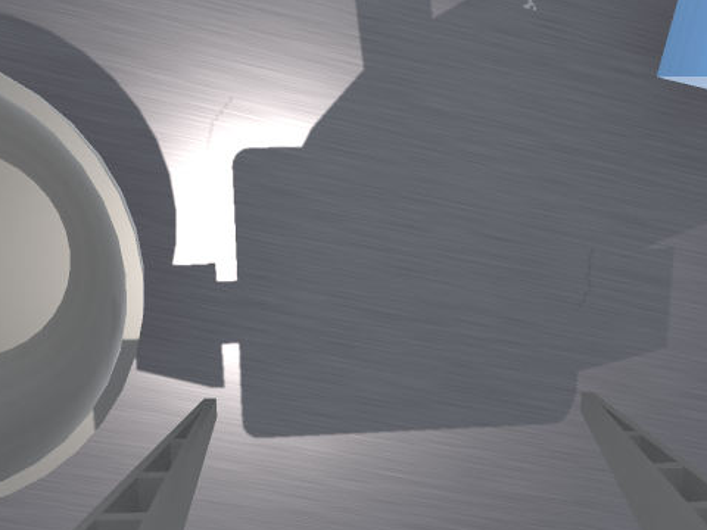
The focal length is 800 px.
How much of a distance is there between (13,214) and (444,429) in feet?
0.36

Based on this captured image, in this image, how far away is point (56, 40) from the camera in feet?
0.56

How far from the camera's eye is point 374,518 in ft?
0.66

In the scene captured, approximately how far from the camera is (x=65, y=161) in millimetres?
163

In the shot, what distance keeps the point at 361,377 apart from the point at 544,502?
0.190ft

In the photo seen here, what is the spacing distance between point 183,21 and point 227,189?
37 millimetres

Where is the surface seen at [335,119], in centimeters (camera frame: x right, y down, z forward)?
(-0.4, -3.2, 17.7)

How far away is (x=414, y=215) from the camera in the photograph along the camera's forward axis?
18.3cm

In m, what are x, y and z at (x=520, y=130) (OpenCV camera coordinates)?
(0.038, -0.031, 0.180)

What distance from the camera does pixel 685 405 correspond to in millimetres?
198

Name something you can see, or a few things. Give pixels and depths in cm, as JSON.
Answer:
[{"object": "bowl", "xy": [8, 284], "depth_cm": 17.7}]

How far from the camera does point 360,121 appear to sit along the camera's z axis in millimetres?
177

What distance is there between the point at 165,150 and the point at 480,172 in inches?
2.79

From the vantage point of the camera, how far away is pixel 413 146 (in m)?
0.18

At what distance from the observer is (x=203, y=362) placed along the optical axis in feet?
0.62
